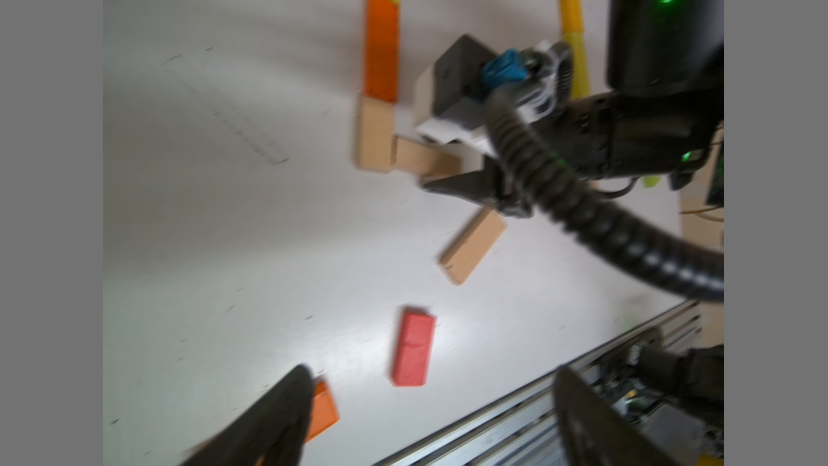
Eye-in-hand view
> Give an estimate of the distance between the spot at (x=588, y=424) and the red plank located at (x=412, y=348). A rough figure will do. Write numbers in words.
seven inches
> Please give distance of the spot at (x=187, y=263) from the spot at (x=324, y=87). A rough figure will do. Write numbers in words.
six inches
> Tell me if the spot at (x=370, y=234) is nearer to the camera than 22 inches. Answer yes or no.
yes
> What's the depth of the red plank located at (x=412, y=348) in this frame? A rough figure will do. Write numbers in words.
nine inches
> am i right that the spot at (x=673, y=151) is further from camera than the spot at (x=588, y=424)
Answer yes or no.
yes
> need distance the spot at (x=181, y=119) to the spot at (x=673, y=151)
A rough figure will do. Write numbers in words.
thirteen inches
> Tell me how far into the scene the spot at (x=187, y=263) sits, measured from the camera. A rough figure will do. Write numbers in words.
seven inches
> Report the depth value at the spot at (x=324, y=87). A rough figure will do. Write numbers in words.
nine inches
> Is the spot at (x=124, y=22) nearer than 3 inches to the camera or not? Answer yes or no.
no
